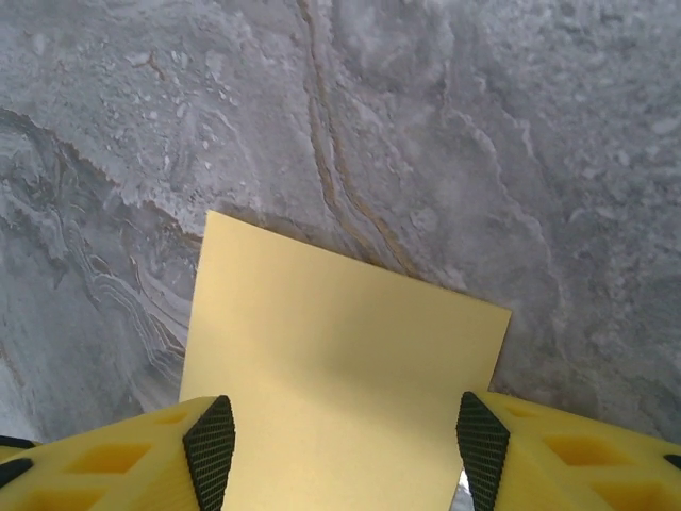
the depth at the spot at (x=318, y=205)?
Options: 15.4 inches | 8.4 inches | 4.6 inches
4.6 inches
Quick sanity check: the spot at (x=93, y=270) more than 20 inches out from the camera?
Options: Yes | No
No
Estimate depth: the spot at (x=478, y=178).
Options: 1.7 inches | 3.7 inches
3.7 inches
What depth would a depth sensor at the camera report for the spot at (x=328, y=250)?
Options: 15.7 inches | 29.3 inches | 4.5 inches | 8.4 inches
4.5 inches
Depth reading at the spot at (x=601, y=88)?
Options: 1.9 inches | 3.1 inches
3.1 inches
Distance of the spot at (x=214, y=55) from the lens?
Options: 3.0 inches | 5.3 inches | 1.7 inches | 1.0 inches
5.3 inches
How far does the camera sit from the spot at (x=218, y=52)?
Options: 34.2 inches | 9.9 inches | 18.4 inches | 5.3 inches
5.3 inches
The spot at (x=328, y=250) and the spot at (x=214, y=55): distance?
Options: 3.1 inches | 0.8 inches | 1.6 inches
3.1 inches
